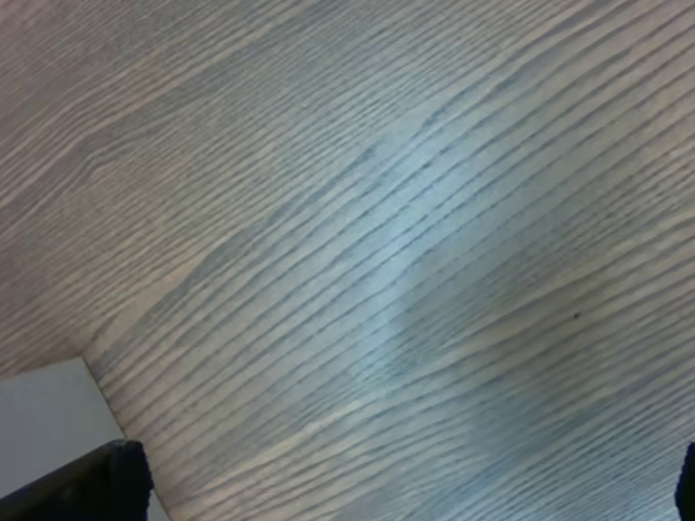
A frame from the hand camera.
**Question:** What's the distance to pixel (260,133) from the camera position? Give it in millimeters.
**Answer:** ~336 mm

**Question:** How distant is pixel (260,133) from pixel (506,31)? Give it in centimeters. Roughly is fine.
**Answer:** ~15 cm

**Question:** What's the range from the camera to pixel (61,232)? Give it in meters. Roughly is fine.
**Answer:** ~0.37 m

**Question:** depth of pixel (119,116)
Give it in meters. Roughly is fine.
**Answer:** ~0.36 m

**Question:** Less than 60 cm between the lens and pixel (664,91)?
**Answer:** yes

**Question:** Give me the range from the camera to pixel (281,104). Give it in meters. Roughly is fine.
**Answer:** ~0.33 m

